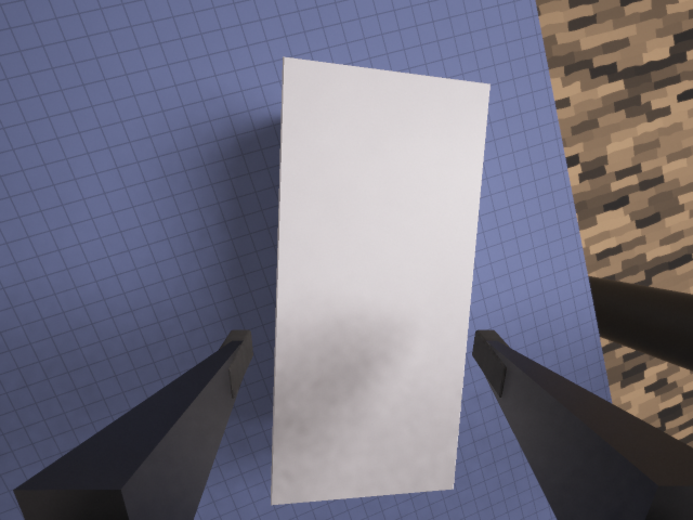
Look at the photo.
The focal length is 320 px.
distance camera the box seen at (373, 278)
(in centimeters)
Approximately 18.6 centimeters.
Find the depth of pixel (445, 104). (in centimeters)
Approximately 18.2 centimeters.
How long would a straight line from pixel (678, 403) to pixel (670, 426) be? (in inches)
Approximately 3.8 inches.
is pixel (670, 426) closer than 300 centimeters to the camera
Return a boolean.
True
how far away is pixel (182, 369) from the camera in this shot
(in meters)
Approximately 0.264 meters.
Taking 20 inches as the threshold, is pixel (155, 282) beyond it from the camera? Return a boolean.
False
